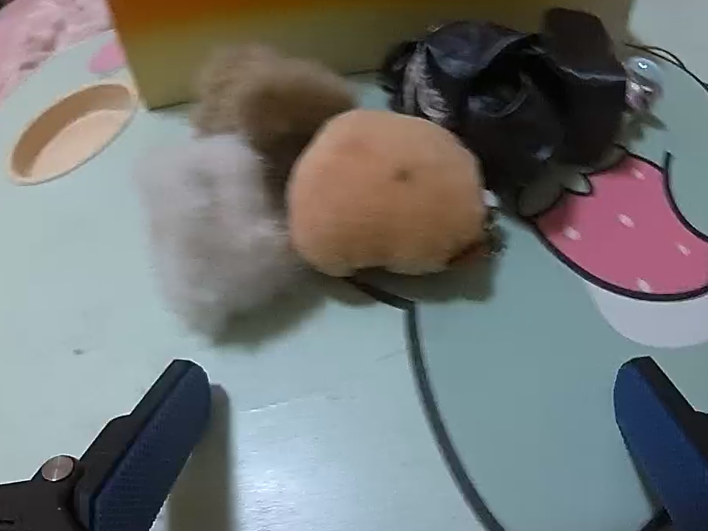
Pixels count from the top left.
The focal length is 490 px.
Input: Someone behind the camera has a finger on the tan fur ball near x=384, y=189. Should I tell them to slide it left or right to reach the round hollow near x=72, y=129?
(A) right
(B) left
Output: B
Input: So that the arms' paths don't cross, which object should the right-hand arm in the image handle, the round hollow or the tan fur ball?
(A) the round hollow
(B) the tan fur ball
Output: B
